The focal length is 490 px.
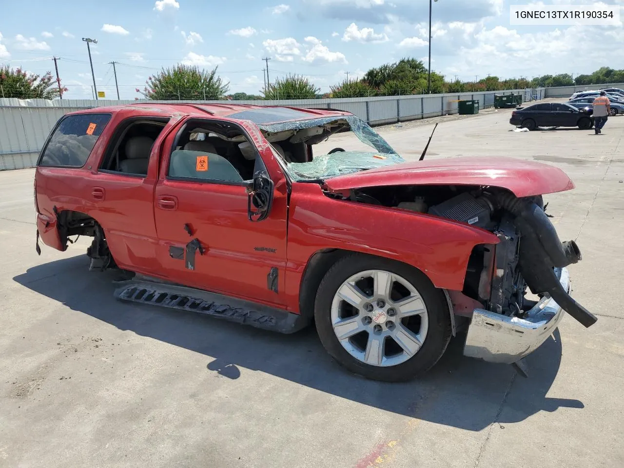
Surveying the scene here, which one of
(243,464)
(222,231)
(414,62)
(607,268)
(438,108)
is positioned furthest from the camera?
(414,62)

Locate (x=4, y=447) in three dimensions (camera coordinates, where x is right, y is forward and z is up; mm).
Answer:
(-1705, 2701, -1181)

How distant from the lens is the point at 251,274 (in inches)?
144

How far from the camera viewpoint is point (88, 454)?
2.63 m

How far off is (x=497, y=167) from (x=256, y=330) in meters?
2.23

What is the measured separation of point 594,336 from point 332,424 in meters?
2.27

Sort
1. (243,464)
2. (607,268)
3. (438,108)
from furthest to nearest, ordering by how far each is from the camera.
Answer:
(438,108) > (607,268) > (243,464)

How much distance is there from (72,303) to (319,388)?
2.82 m

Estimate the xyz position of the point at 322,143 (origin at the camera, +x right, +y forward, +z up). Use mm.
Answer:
(121, 5625, 1048)

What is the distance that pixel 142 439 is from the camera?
2732 millimetres

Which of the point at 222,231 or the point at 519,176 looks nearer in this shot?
the point at 519,176

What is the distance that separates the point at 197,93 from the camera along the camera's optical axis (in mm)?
31797

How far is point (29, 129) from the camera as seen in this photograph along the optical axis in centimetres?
1727

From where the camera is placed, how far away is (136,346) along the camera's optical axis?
3816 mm

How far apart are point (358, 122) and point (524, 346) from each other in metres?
2.84

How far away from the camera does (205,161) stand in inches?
153

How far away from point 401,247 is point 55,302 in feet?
11.7

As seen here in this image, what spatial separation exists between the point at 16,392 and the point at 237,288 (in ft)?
5.31

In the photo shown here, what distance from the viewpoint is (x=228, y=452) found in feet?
8.59

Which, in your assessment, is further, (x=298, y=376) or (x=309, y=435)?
(x=298, y=376)

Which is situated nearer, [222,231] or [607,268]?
[222,231]

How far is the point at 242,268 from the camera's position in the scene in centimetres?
369

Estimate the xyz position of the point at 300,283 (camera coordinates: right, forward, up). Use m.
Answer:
(-0.08, 3.44, -0.35)
